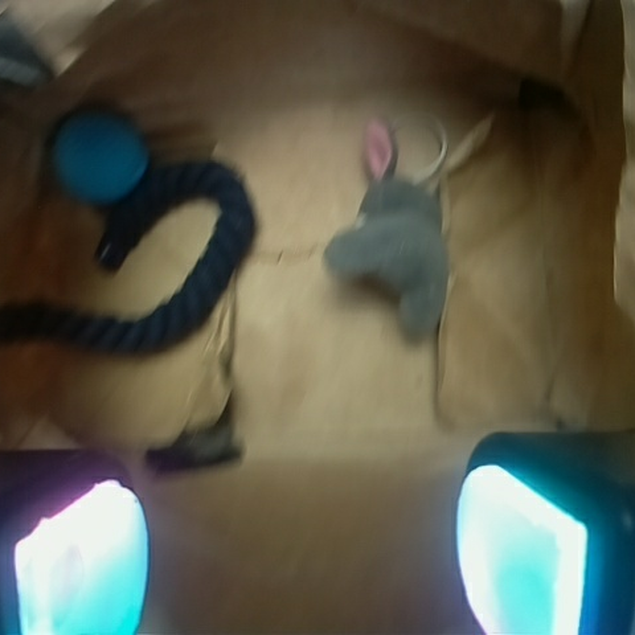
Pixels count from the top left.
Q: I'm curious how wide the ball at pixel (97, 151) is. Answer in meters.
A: 0.042
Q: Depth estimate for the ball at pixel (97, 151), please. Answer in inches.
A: 7.6
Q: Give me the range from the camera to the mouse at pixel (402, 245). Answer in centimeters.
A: 17.2
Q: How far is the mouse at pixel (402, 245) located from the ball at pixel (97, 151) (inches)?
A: 5.5
